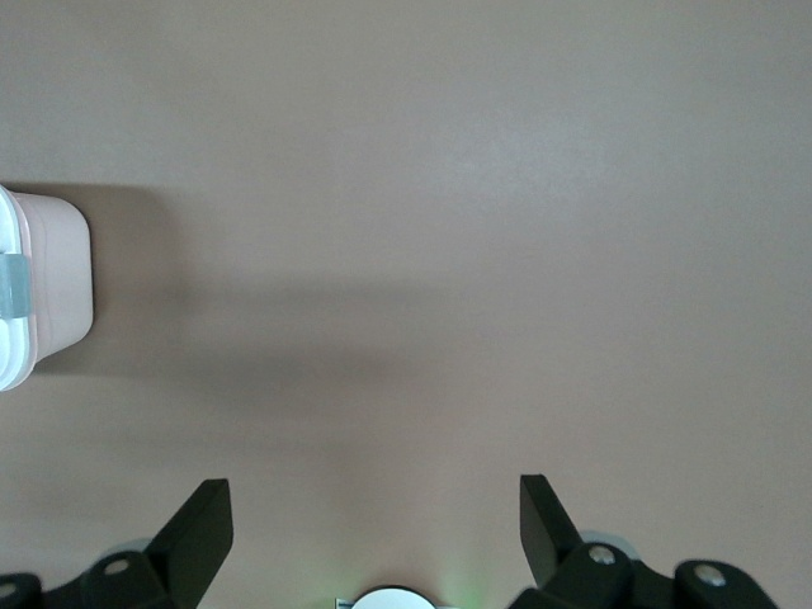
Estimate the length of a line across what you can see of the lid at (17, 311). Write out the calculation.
True size ≈ 19.5 cm
Edge pixels: (17, 207), (17, 385)
Apparent size = 385 − 207 = 178 px
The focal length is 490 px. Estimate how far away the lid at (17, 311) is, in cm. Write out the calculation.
Distance from the camera = focal length × true size ÷ apparent size = 490 × 19.5 ÷ 178 = 53.7 cm
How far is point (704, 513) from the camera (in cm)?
66.9
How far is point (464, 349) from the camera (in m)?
0.647
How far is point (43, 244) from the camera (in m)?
0.537
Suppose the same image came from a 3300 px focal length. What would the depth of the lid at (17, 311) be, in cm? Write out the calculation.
Distance from the camera = focal length × true size ÷ apparent size = 3300 × 19.5 ÷ 178 = 361.5 cm
